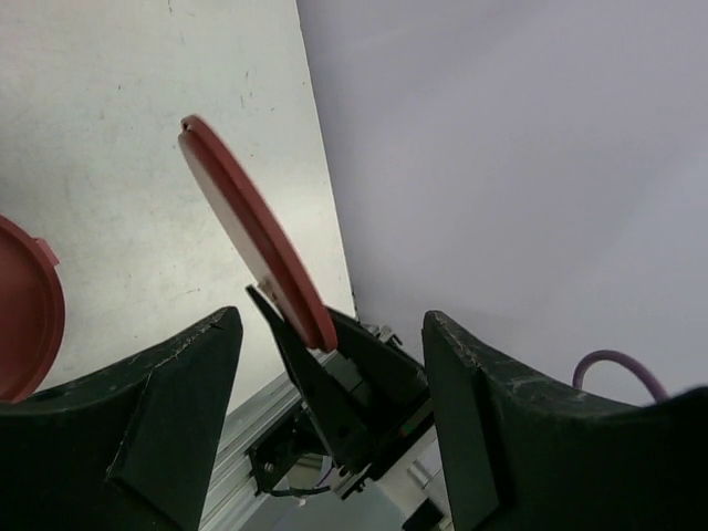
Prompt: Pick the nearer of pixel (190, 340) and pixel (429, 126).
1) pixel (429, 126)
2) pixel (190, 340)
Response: 2) pixel (190, 340)

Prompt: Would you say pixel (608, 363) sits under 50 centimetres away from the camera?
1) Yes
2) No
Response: 2) No

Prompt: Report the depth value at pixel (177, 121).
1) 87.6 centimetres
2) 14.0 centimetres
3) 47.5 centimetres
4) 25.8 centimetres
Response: 3) 47.5 centimetres

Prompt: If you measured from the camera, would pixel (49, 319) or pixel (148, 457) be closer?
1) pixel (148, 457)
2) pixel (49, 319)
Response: 1) pixel (148, 457)

